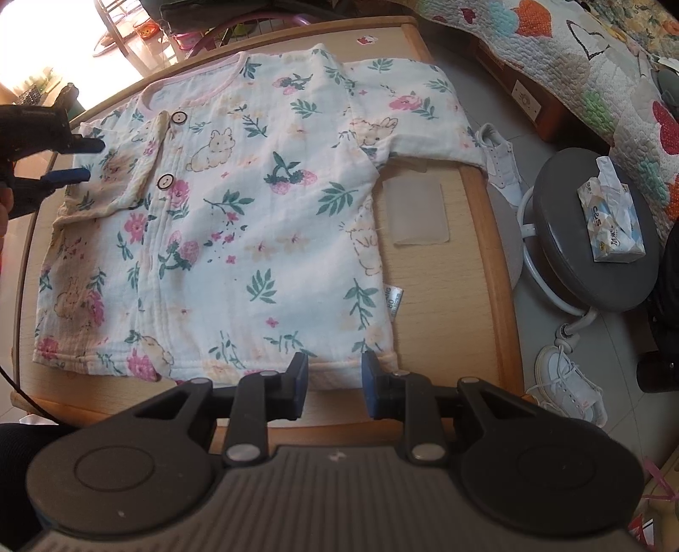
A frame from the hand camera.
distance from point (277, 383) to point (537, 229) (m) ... 0.50
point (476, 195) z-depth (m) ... 0.19
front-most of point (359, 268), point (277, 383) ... point (277, 383)
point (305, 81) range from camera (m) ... 0.23
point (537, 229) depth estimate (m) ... 0.43
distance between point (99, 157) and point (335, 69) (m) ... 0.26
